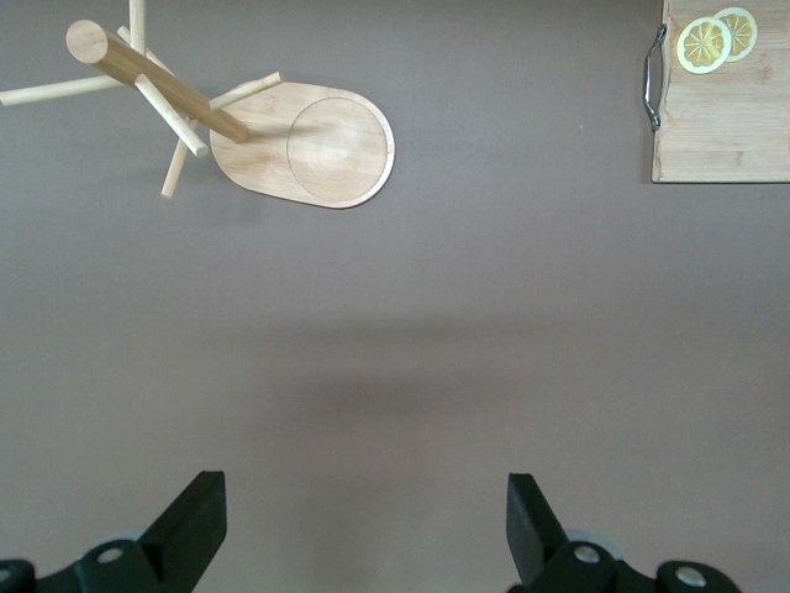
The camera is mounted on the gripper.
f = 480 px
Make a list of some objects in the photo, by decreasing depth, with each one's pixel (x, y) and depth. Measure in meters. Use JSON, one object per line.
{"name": "wooden mug tree", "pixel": [312, 145], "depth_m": 0.566}
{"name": "wooden tray", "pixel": [314, 145], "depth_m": 0.566}
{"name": "wooden tray", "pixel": [731, 124], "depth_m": 0.559}
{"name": "lemon slice", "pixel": [705, 43], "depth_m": 0.541}
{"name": "lemon slice", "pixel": [742, 25], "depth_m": 0.538}

